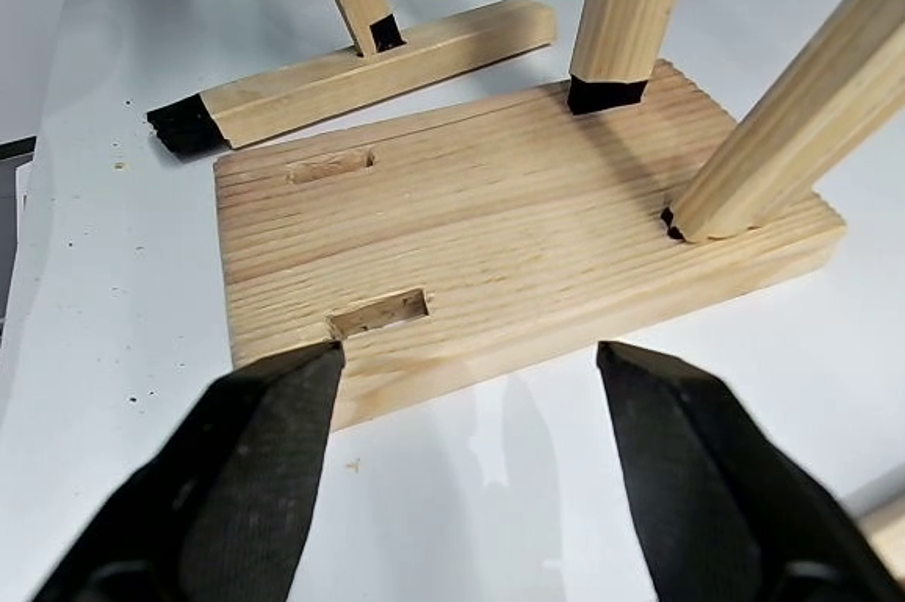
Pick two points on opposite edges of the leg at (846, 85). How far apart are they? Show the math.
True size ≈ 3.0 cm
Edge pixels: (803, 49), (885, 117)
Size in the image = √((885 − 803)² + (117 − 49)²) = 107 px
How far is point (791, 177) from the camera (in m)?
0.150
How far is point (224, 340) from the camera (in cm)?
18.7
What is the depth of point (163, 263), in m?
0.209
